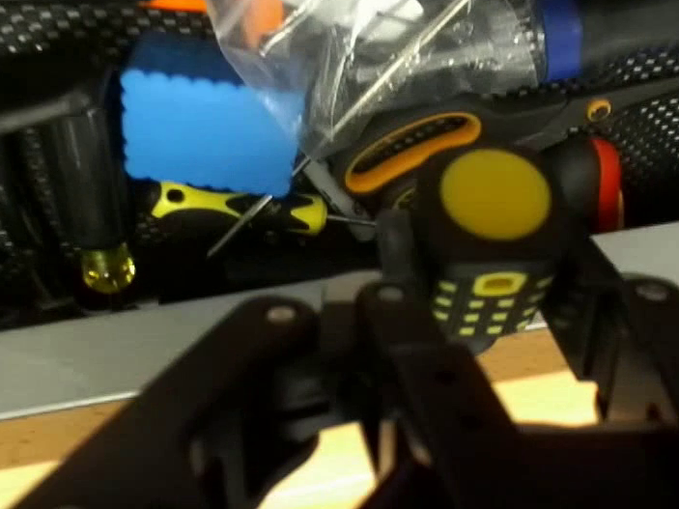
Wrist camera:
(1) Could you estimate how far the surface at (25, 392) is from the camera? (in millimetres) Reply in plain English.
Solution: Around 256mm.
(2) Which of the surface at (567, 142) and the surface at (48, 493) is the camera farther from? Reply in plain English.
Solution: It's the surface at (567, 142).
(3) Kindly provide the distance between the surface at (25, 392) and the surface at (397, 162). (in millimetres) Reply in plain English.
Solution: Roughly 161mm in a straight line.
